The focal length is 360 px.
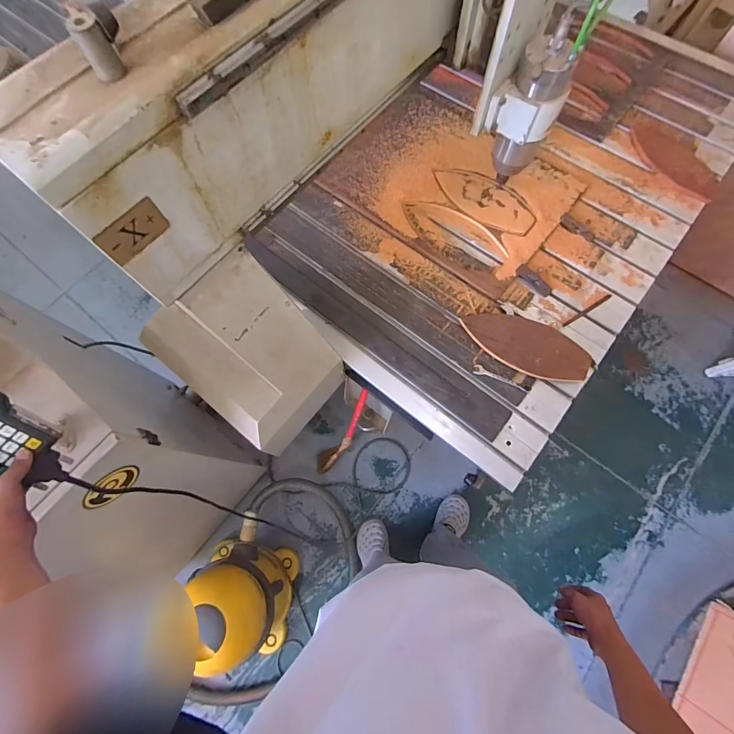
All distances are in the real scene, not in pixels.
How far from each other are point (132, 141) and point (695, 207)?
1.25 meters

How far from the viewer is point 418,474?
4.826 feet

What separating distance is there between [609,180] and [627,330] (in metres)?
0.90

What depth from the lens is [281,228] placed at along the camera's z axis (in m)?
0.97

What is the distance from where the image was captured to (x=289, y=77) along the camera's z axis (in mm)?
479

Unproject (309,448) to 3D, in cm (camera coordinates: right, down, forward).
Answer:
(-24.4, 34.7, 154.9)

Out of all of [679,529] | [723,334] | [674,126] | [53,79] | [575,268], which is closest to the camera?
[53,79]

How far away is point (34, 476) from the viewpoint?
0.49 m

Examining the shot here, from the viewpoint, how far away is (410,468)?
1.48 meters

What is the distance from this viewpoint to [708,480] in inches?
56.68

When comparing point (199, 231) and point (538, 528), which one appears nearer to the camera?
point (199, 231)

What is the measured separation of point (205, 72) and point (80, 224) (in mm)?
212

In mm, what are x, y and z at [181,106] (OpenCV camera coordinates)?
(-199, -280, 389)

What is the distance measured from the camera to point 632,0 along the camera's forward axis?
3.862 ft

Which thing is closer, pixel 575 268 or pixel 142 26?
pixel 142 26

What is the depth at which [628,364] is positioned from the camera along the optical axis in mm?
1589

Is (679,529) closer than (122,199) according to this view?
No

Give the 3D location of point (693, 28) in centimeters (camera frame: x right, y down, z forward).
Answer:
(123.9, -128.6, 137.7)

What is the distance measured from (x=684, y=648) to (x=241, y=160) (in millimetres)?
1895

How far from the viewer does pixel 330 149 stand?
626mm

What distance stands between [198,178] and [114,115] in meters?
0.11

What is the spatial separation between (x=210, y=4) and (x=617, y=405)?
1.79 metres

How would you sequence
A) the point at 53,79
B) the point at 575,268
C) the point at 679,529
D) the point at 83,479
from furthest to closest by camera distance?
the point at 679,529, the point at 575,268, the point at 83,479, the point at 53,79
